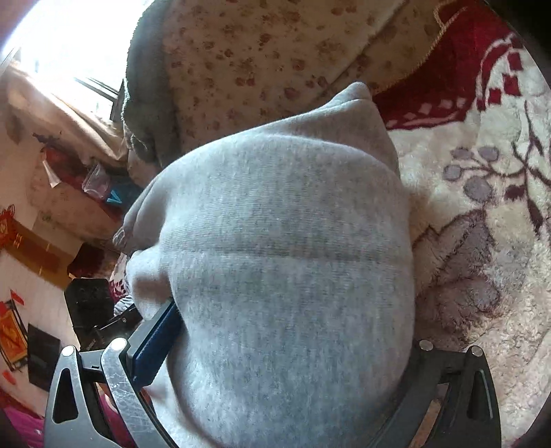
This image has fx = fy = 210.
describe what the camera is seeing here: A bunched-up light grey piece of fabric sits close to the camera between dark gripper parts, with a floral-patterned cloth behind it and a blurry, tilted room at left.
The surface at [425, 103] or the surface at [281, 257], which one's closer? surface at [281, 257]
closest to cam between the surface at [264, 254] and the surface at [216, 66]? surface at [264, 254]
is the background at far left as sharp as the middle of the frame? No, it's blurrier.
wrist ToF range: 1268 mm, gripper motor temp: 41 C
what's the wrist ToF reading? The wrist ToF range reads 1268 mm.
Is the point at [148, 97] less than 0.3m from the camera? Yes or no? no
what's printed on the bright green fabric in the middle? It's light grey and looks plain.
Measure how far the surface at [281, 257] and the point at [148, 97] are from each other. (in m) 0.703
